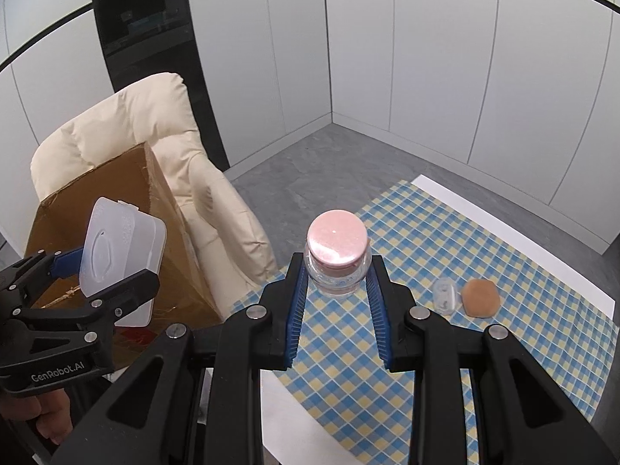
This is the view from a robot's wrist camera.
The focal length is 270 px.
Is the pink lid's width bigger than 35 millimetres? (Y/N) N
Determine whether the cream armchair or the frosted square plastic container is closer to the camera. frosted square plastic container
